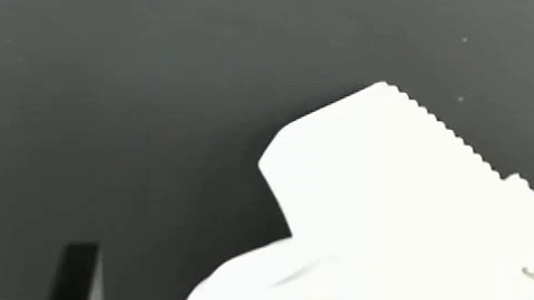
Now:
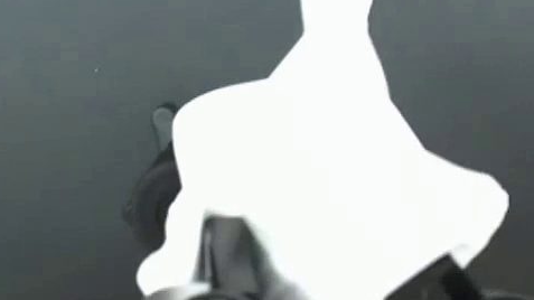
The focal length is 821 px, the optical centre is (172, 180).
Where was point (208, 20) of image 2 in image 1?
out of view
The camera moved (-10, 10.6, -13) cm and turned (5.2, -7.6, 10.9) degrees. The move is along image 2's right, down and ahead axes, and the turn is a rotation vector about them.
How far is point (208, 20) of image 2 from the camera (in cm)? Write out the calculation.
Same point in image 1: out of view, so can't triangulate
Estimated depth: about 40.8 cm
